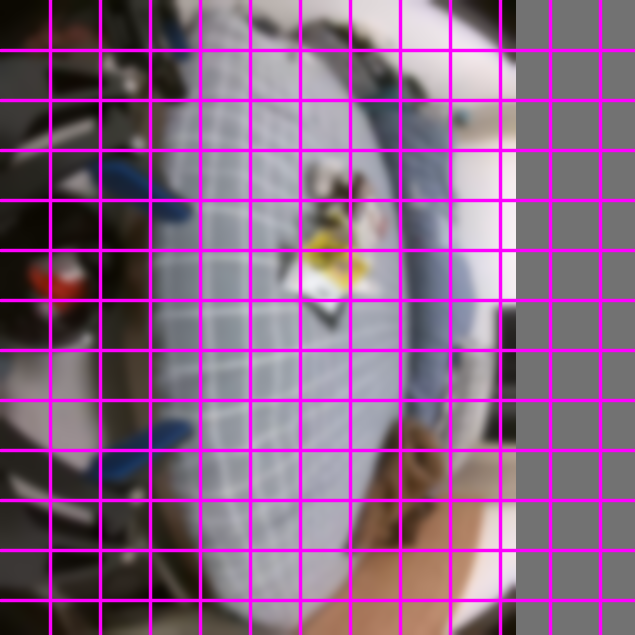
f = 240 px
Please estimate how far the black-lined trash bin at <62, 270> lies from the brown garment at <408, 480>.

1097 mm

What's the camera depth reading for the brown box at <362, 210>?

321 mm

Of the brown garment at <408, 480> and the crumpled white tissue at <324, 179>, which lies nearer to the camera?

the crumpled white tissue

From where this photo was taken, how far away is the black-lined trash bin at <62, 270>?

442 mm

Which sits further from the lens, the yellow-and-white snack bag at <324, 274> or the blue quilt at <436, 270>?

the blue quilt

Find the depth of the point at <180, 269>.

208 mm

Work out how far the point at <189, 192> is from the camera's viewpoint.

208 mm

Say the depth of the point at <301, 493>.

294 mm

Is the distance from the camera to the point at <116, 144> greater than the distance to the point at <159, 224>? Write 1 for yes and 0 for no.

0

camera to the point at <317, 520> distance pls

323 mm

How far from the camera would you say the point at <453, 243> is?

741 mm

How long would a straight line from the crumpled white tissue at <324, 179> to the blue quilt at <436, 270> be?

728 mm

